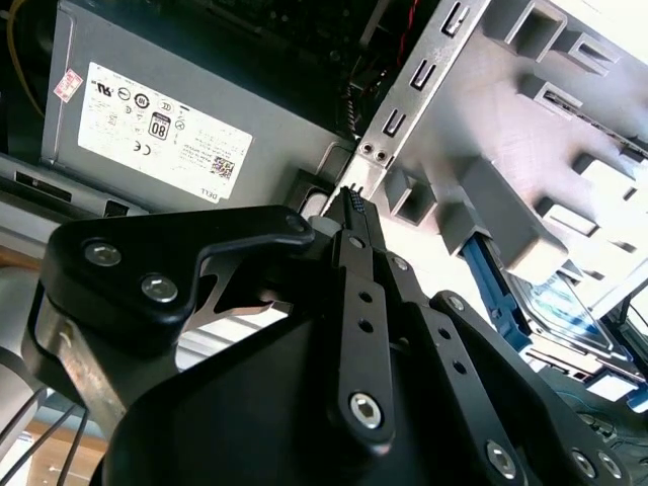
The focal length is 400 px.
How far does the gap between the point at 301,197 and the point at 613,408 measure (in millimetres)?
2148

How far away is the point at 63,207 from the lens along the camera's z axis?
203mm

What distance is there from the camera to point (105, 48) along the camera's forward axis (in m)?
0.172

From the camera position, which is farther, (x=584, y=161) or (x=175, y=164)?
(x=584, y=161)

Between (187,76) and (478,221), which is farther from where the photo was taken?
(478,221)

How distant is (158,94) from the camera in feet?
0.594

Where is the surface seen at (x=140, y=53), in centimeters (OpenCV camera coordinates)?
(-7.9, -8.1, 17.2)

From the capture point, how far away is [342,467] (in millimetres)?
60

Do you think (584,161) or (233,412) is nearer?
(233,412)

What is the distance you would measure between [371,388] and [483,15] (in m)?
0.313

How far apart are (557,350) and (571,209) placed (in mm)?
162

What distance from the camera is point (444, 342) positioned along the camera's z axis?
3.49 inches

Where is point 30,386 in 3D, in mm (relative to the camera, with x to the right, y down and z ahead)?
(-273, 136, 371)

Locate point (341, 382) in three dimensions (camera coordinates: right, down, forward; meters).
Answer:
(0.003, 0.024, 0.067)

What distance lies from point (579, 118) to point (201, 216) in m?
0.342

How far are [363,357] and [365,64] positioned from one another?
236mm

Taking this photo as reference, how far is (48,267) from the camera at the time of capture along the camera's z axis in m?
0.073

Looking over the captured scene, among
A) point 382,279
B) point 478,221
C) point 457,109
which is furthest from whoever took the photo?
point 478,221

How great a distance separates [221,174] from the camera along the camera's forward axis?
0.201 m

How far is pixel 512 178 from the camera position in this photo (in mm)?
353

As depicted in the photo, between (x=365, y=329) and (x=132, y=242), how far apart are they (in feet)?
0.169

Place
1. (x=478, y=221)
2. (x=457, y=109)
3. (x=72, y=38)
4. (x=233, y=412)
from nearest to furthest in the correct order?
(x=233, y=412) < (x=72, y=38) < (x=457, y=109) < (x=478, y=221)

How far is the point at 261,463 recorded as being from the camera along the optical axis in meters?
0.057
